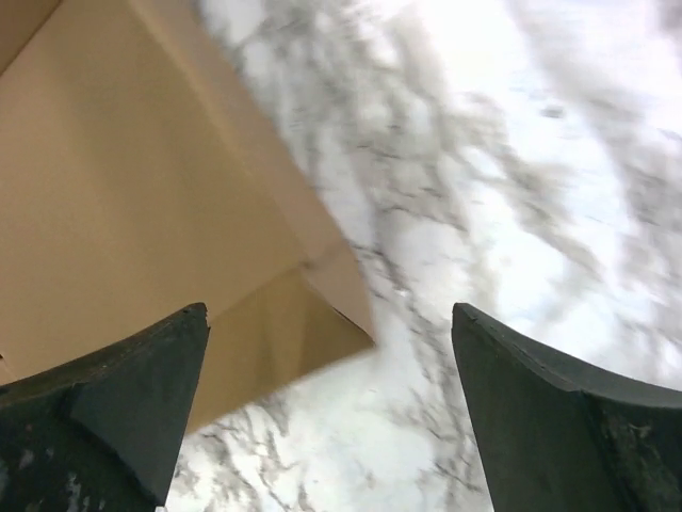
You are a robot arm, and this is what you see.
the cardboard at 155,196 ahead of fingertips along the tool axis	116 mm
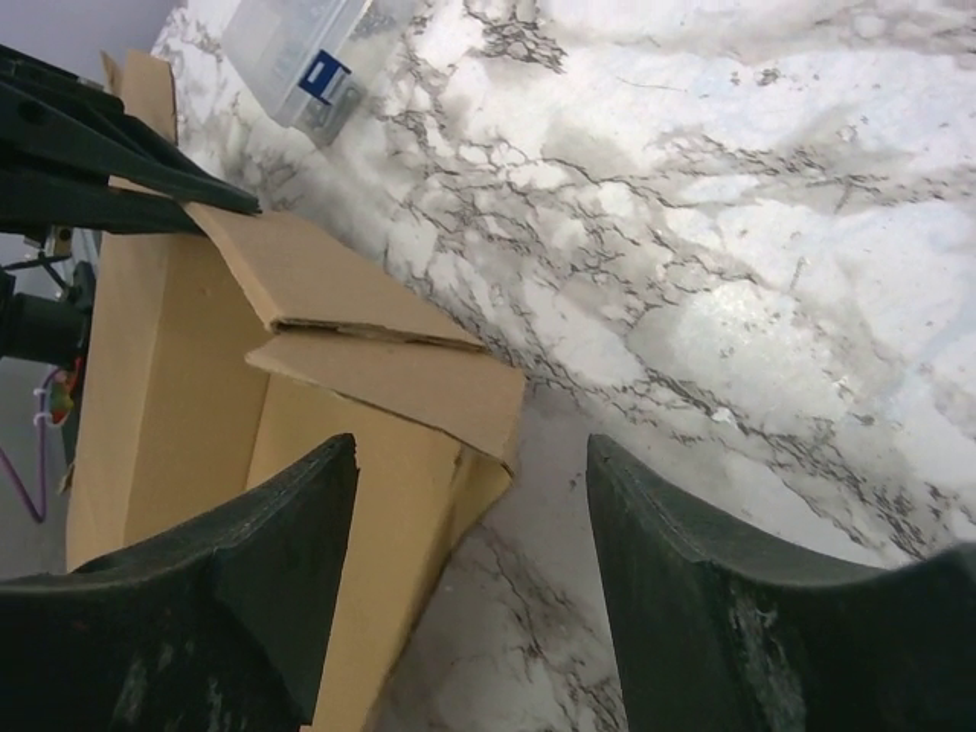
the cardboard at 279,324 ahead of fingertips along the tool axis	22 mm
